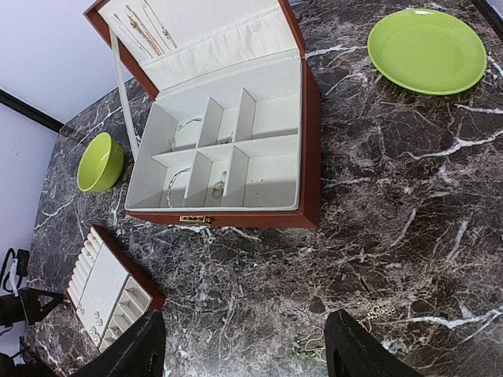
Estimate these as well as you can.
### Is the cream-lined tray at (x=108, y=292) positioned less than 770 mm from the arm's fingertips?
Yes

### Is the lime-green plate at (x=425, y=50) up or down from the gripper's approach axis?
Up

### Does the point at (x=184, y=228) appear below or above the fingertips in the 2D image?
Above

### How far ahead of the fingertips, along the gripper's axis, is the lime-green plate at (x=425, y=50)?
Approx. 23.4 cm

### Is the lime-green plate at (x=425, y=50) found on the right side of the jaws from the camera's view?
Yes

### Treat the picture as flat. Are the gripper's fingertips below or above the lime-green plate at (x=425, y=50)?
Below

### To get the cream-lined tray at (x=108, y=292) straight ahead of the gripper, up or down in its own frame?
Down

